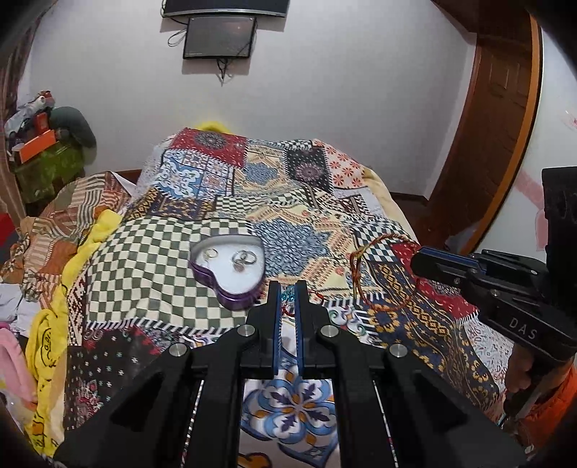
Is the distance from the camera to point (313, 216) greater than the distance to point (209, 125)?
nope

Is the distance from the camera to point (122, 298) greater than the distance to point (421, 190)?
nope

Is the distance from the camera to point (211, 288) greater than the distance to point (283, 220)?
nope

